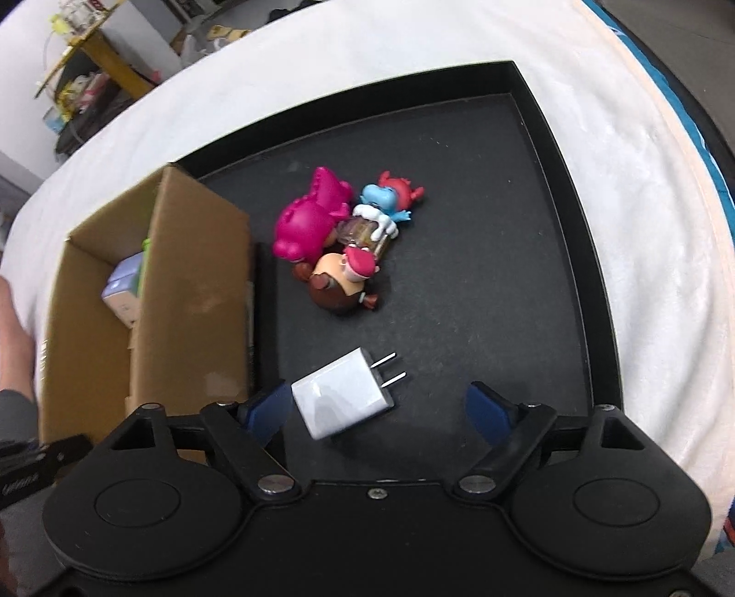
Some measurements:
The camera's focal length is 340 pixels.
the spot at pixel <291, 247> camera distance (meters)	0.20
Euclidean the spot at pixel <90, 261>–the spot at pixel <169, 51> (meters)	1.94
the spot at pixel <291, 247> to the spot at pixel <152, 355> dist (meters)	0.10
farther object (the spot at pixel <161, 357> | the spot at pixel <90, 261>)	spot at pixel <90, 261>
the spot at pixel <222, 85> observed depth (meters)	0.39
